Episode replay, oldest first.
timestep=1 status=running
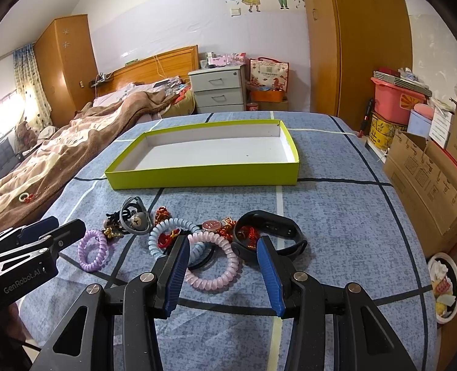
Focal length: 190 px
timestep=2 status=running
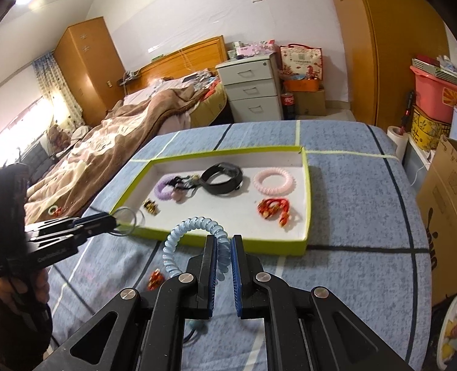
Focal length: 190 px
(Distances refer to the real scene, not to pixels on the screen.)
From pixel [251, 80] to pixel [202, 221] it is 1302 mm.
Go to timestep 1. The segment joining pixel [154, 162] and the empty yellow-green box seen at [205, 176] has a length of 132 mm.
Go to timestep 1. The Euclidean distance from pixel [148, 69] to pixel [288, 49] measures 1414 mm.
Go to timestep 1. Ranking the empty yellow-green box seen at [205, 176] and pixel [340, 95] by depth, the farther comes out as pixel [340, 95].
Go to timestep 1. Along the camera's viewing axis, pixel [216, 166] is 217 mm out.
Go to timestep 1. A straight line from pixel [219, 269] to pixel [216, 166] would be 115 mm long.
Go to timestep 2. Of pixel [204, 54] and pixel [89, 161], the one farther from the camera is pixel [204, 54].
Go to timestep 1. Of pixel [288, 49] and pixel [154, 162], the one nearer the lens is pixel [154, 162].
